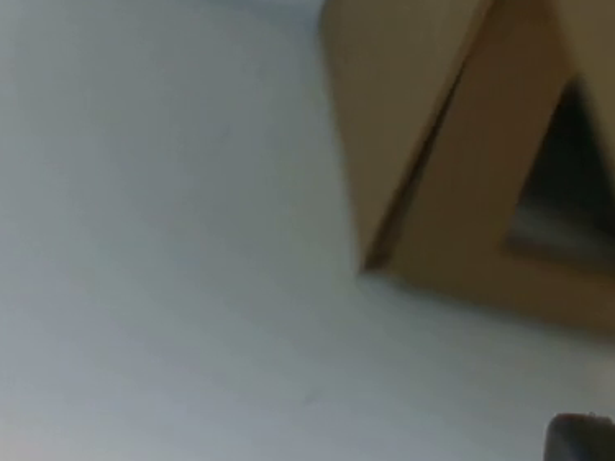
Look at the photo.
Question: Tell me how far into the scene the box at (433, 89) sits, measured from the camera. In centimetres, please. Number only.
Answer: 43

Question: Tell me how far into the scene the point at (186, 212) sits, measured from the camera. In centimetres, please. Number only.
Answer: 47

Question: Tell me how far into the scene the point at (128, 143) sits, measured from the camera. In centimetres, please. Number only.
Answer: 51

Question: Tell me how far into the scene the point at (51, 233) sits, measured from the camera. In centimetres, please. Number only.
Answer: 42

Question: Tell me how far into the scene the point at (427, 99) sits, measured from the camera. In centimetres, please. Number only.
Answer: 43

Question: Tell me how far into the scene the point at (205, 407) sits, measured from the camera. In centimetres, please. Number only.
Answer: 36

